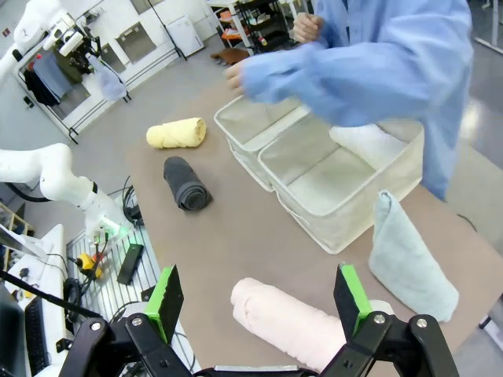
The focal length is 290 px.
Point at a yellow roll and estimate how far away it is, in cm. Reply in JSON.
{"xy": [187, 133], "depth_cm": 86.9}
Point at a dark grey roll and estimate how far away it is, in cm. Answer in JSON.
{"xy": [191, 195], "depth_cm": 69.2}
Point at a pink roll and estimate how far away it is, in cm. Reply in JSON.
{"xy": [295, 327], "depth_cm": 41.7}
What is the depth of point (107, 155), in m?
3.00
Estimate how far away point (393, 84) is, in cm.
36.7
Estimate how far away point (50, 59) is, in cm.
288.2
